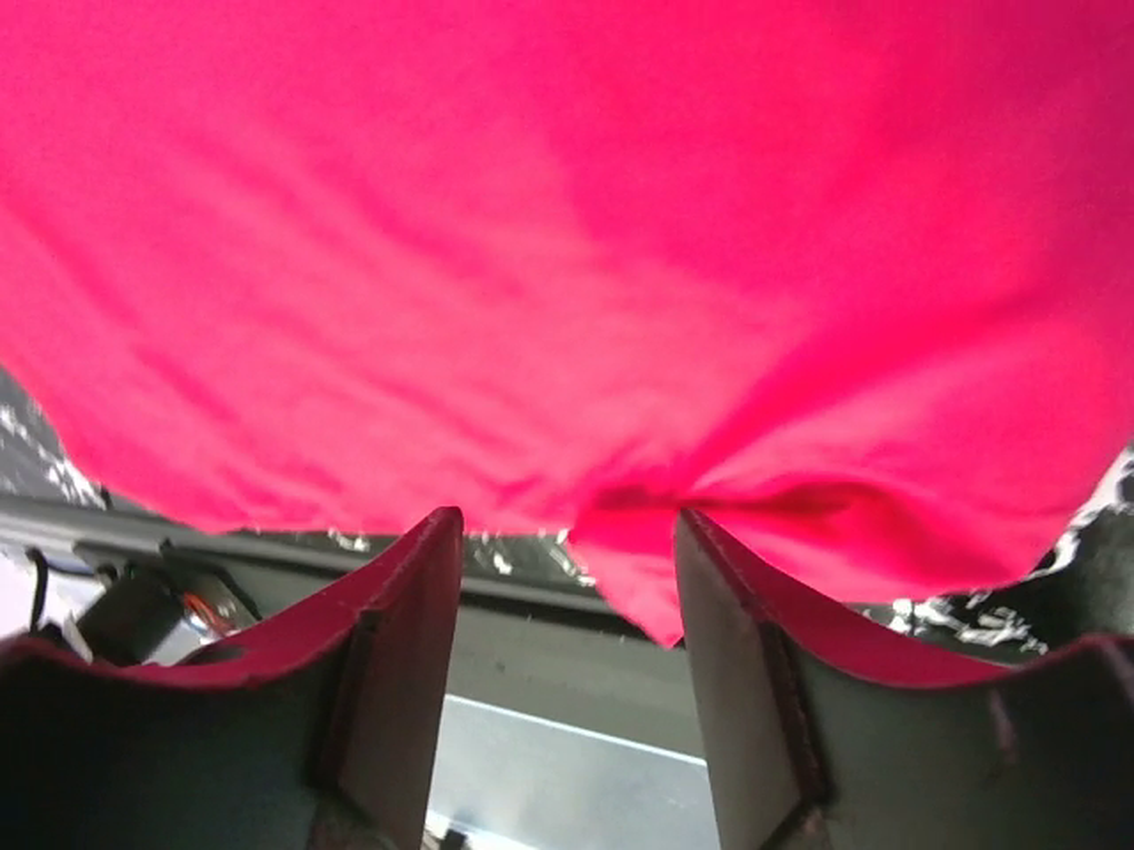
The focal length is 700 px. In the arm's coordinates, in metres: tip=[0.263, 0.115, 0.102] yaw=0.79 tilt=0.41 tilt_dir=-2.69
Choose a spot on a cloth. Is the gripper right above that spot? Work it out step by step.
Cloth: pixel (592, 266)
Spot straight below the gripper: (685, 300)
Error right in the picture ≈ -0.030 m
Error up in the picture ≈ 0.007 m
Picture right, in the arm's axes = (cos(yaw), sin(yaw)) = (cos(0.79), sin(0.79)) = (0.704, 0.710)
Picture up, in the arm's axes = (-sin(yaw), cos(yaw)) = (-0.710, 0.704)
Move = error right * picture right + error up * picture up = -0.030 * (0.704, 0.710) + 0.007 * (-0.710, 0.704) = (-0.026, -0.016) m
Target = tip + move = (0.263, 0.115) + (-0.026, -0.016) = (0.237, 0.099) m
Distance to move = sqrt((-0.026)^2 + (-0.016)^2) = 0.031 m
Lined up (within 0.02 m)? 0.031 >= 0.02, so no
